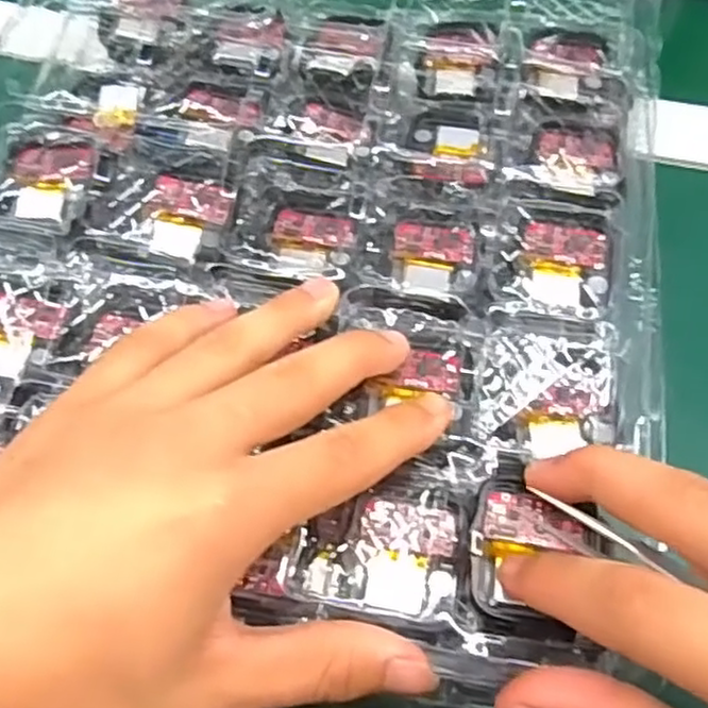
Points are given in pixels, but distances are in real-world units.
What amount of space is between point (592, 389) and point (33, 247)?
0.674 feet

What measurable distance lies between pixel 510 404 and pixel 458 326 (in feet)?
0.11

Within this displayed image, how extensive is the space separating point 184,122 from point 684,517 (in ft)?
0.74

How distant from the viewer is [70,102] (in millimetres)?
298

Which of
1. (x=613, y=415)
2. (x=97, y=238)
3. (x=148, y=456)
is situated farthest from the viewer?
(x=97, y=238)

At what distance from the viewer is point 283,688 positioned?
0.625 feet

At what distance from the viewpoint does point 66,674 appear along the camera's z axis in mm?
168

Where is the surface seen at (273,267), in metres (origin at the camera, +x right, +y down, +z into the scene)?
(-0.029, -0.031, 0.262)

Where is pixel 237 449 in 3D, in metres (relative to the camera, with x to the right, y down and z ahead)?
(-0.032, 0.026, 0.199)

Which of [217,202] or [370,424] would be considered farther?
[217,202]

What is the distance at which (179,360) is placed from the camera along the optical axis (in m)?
0.22

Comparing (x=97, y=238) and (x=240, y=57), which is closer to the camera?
(x=97, y=238)

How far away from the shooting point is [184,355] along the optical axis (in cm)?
22.4

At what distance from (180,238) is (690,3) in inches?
28.75

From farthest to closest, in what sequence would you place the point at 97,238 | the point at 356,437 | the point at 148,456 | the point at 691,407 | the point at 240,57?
the point at 691,407 → the point at 240,57 → the point at 97,238 → the point at 356,437 → the point at 148,456

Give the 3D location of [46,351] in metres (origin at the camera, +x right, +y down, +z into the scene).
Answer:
(-0.107, -0.001, 0.254)

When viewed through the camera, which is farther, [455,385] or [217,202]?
[217,202]

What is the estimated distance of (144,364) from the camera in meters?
0.22

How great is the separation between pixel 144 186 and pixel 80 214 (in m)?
0.03

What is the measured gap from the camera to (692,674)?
15.9 centimetres

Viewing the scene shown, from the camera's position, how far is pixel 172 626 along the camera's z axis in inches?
6.87

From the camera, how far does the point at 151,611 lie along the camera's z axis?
17.1 cm

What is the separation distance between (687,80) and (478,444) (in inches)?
30.06
